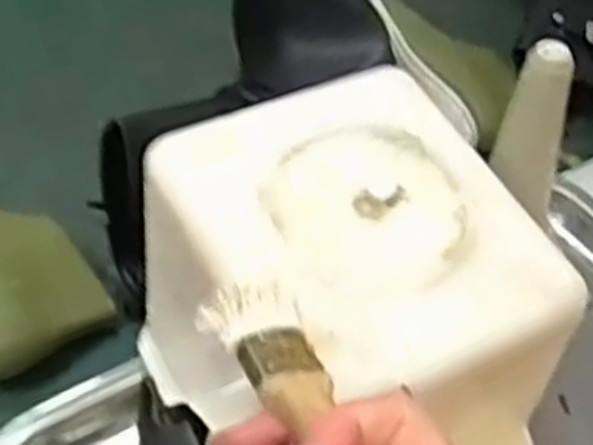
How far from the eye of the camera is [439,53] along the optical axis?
745 mm

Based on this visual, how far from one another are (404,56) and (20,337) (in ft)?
1.080

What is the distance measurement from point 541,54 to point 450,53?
313 mm

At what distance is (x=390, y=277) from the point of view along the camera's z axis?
1.230 ft

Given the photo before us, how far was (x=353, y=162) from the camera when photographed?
1.329 ft

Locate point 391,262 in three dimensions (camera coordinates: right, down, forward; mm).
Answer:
(37, 15, 380)

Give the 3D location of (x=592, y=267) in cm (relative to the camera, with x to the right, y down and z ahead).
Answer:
(18.1, 2.8, 59.5)

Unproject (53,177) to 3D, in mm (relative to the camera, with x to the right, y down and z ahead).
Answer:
(-165, -31, 707)

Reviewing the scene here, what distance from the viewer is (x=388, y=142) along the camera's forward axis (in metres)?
0.412

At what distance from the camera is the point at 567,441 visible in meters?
0.515

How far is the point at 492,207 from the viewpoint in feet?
1.303

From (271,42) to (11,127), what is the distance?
191mm

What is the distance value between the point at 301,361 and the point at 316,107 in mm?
139

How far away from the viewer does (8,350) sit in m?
0.567

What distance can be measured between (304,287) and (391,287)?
3.3 centimetres

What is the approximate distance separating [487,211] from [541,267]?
34 millimetres

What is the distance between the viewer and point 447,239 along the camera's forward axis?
38.5 cm

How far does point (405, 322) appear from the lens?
361 millimetres
